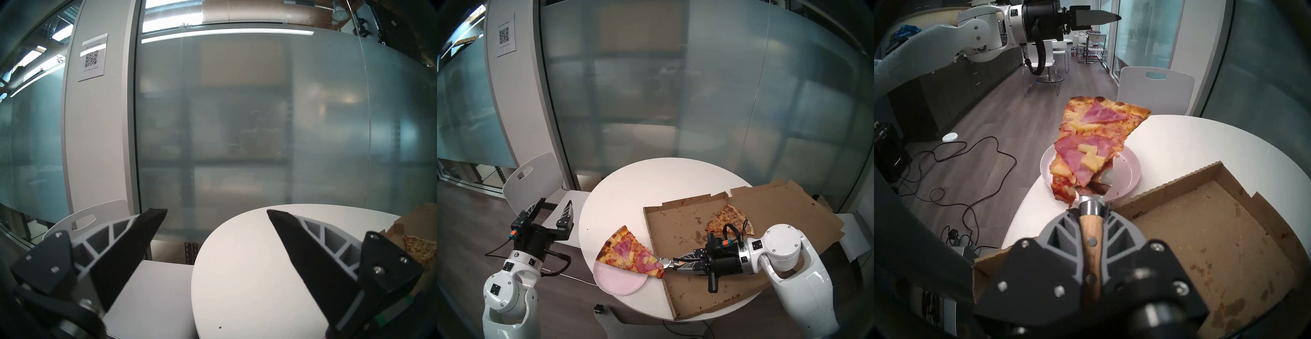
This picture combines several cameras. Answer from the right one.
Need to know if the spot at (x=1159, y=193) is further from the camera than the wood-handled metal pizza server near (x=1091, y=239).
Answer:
yes
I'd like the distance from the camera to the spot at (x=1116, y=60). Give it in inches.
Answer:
133.9in
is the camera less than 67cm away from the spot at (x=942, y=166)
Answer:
no
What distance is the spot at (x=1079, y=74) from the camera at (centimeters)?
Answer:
369.4cm
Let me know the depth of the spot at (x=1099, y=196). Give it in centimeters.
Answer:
12.6cm
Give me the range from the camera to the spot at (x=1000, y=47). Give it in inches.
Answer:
10.7in
